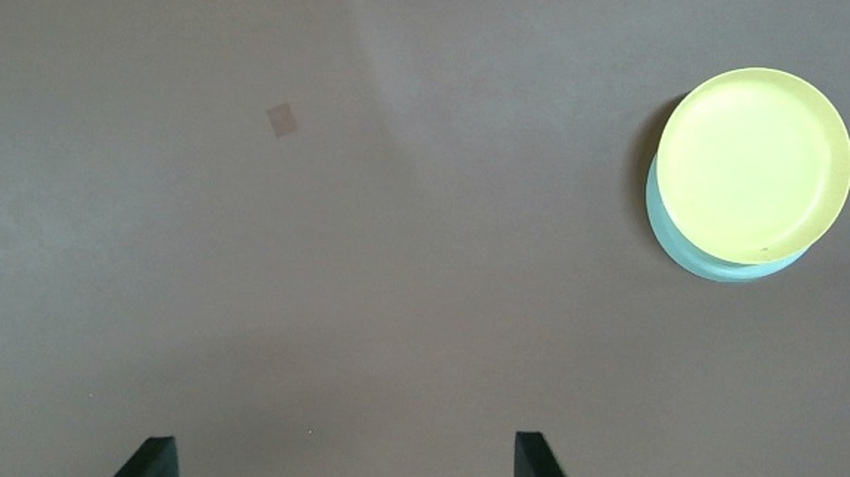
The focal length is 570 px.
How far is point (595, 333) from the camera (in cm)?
57.6
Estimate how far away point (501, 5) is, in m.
0.560
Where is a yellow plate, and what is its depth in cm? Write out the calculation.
Position in the image: (755, 162)
Endpoints: (747, 68), (747, 279)
Size in the image = 279 - 68 = 211 px
Real size ≈ 20.5 cm
Depth = focal length * real size / size in the image = 570 * 20.5 / 211 = 55.4 cm
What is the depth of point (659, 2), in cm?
55.9
